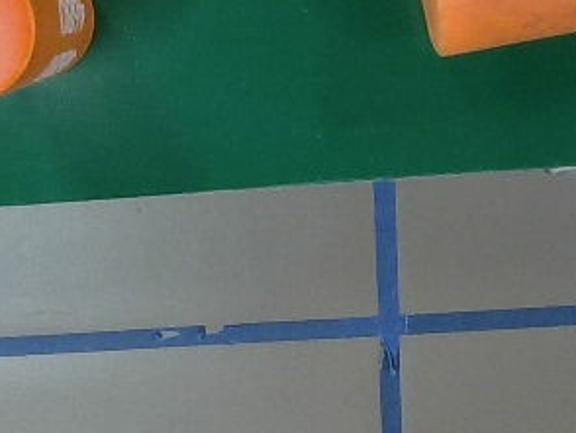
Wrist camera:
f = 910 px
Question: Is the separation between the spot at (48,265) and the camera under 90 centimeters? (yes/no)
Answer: yes

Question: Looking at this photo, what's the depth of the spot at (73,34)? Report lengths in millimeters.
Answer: Estimated at 294 millimeters.

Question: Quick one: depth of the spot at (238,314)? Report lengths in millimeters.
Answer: Somewhere near 438 millimeters.

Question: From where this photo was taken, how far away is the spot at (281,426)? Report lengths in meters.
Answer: Roughly 0.453 meters.

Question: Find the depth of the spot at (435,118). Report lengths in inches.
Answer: The camera is 13.4 inches from the spot at (435,118).

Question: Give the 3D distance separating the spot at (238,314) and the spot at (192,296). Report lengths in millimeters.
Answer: Estimated: 23 millimeters.

